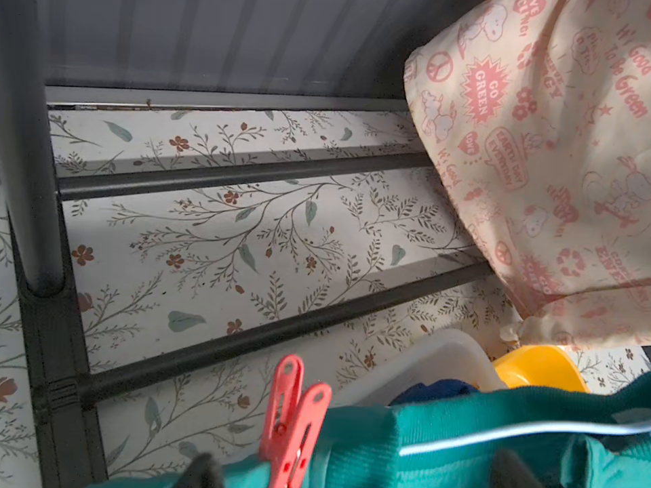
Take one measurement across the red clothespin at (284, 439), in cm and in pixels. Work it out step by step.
Physical size ≈ 2.1 cm
Opposite edges: (261, 435), (314, 446)
Apparent size = √((314 − 261)² + (446 − 435)²) = 54 px
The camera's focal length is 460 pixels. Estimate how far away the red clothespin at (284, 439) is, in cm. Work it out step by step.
Depth = focal length × physical size / apparent size = 460 × 2.1 / 54 = 17.9 cm
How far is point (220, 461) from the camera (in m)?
0.367
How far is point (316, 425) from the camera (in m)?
0.175
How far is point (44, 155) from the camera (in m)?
0.208
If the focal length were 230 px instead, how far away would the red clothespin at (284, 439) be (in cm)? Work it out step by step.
Depth = focal length × physical size / apparent size = 230 × 2.1 / 54 = 8.9 cm
